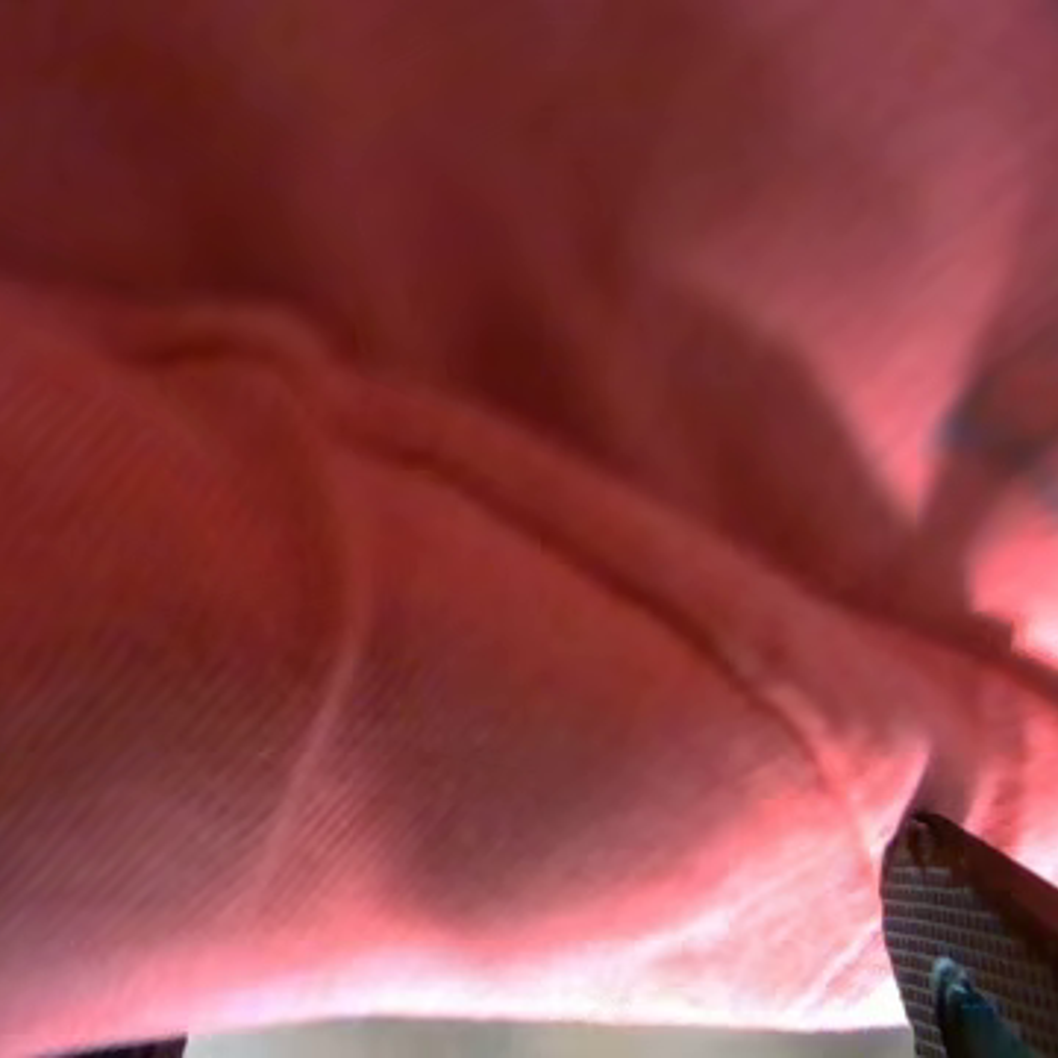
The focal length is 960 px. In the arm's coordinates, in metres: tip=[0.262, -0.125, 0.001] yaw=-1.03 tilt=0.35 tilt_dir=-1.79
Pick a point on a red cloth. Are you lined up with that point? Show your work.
Red cloth: pixel (360, 427)
Where the gripper would land: (537, 868)
Gap right in the image ≈ -0.011 m
Gap up in the image ≈ 0.048 m
Image right, in the arm's axes = (cos(yaw), sin(yaw)) = (cos(-1.03), sin(-1.03)) = (0.515, -0.857)
Image up, in the arm's axes = (-sin(yaw), cos(yaw)) = (0.857, 0.515)
Move = gap right × image right + gap up × image up = -0.011 × (0.515, -0.857) + 0.048 × (0.857, 0.515) = (0.035, 0.034) m
Target = tip + move = (0.262, -0.125) + (0.035, 0.034) = (0.297, -0.091) m
Length of the move = √(0.035² + 0.034²) = 0.049 m
Lined up (within 0.02 m)? 0.049 ≥ 0.02, so no
